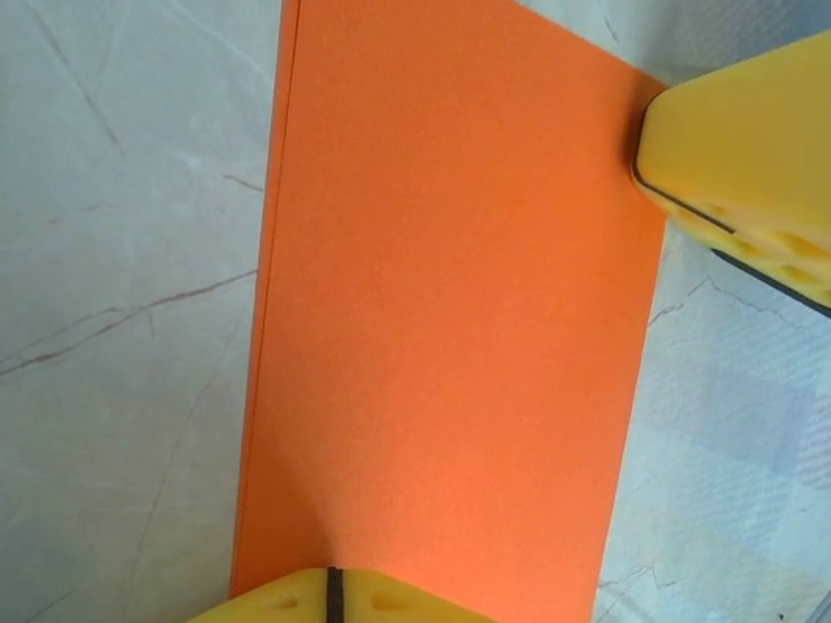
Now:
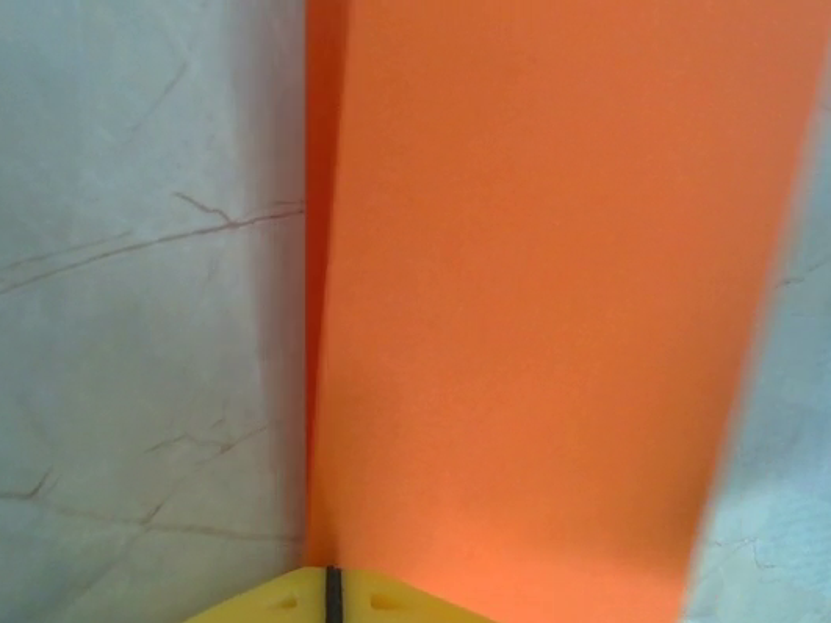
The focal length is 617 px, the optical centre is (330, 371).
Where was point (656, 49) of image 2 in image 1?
[478, 91]
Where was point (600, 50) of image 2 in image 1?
[401, 104]
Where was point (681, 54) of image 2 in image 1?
[512, 92]
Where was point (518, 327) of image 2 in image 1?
[336, 443]
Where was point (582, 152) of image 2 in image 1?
[395, 226]
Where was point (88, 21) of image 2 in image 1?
out of view
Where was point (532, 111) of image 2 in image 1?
[315, 192]
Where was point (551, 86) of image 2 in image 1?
[338, 157]
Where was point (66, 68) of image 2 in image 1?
out of view
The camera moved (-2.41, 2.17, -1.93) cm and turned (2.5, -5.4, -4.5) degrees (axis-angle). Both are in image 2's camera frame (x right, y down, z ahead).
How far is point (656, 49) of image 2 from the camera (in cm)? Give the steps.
In image 1: (478, 91)
Lens distortion: small
Corrected for the turn = (478, 91) rotated by (-2.5, 5.4, 4.5) degrees = (559, 130)
Parallax in x = 559 - 656 = -97 px
Pixels from centre = 559 - 330 = 229 px
Depth = (focal length × move right - pixels from centre × move ahead) / parallax = (617 × (-2.41) - 229 × (-1.93)) / (-97) = (-1486.97 - (-441.97)) / (-97) = -1045 / (-97) = 10.8 cm
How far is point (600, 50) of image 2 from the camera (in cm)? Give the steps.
In image 1: (401, 104)
Lens distortion: small
Corrected for the turn = (401, 104) rotated by (-2.5, 5.4, 4.5) degrees = (479, 140)
Parallax in x = 479 - 600 = -121 px
Pixels from centre = 479 - 330 = 149 px
Depth = (focal length × move right - pixels from centre × move ahead) / parallax = (617 × (-2.41) - 149 × (-1.93)) / (-121) = (-1486.97 - (-287.57)) / (-121) = -1199.4 / (-121) = 9.9 cm
